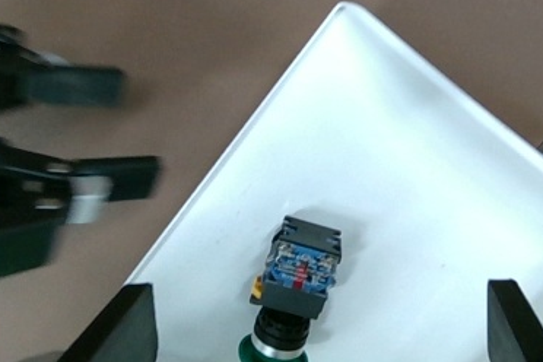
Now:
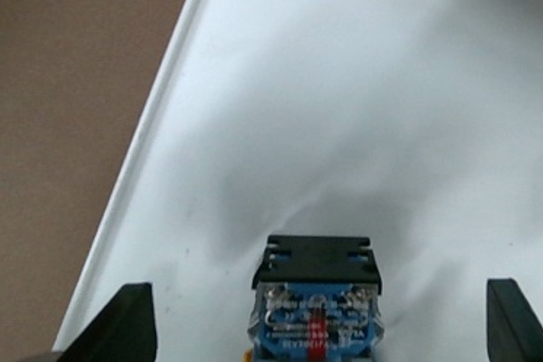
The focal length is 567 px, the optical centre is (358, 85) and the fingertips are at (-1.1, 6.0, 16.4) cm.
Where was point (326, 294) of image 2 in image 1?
[311, 254]
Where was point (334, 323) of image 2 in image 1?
[311, 271]
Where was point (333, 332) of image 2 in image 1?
[309, 275]
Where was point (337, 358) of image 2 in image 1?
[308, 290]
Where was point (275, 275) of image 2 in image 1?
[286, 238]
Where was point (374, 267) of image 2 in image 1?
[339, 248]
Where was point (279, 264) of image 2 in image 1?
[289, 233]
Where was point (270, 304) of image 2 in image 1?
[281, 252]
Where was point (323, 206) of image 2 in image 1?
[319, 208]
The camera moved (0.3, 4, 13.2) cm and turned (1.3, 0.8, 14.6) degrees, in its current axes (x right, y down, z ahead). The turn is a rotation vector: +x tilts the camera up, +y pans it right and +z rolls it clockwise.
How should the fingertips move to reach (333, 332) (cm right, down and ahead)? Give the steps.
In image 1: (309, 275)
Lens distortion: small
With the camera's turn undone = (309, 275) rotated by (-1.3, -0.8, -14.6) degrees = (352, 297)
Disparity in y = 297 - 332 = -35 px
Pixels from centre = 297 - 85 = 212 px
Depth = (focal length × move down - pixels from centre × move ahead) / disparity = (567 × 4 - 212 × 13.2) / (-35) = (2268 - 2798.4) / (-35) = -530.4 / (-35) = 15.2 cm
Right of the camera = (x - centre x) × depth / focal length = (333 - 358) × 15.2 / 567 = -0.7 cm
Down from the camera = (y - centre y) × depth / focal length = (332 - 85) × 15.2 / 567 = 6.6 cm
Offset = (right, down, depth) - fingertips = (-0.7, 6.6, 15.2) - (-1.1, 6.0, 16.4) = (0.4, 0.6, -1.2) cm
Between the fingers? yes
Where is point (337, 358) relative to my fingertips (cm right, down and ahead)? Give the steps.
In image 1: (308, 290)
Lens distortion: small
With the camera's turn undone = (308, 290) rotated by (-1.3, -0.8, -14.6) degrees = (355, 312)
Disparity in y = 312 - 358 = -46 px
Pixels from centre = 312 - 85 = 227 px
Depth = (focal length × move down - pixels from centre × move ahead) / disparity = (567 × 4 - 227 × 13.2) / (-46) = (2268 - 2996.4) / (-46) = -728.4 / (-46) = 15.8 cm
Right of the camera = (x - centre x) × depth / focal length = (337 - 358) × 15.8 / 567 = -0.6 cm
Down from the camera = (y - centre y) × depth / focal length = (358 - 85) × 15.8 / 567 = 7.6 cm
Offset = (right, down, depth) - fingertips = (-0.6, 7.6, 15.8) - (-1.1, 6.0, 16.4) = (0.5, 1.6, -0.6) cm
Between the fingers? maybe
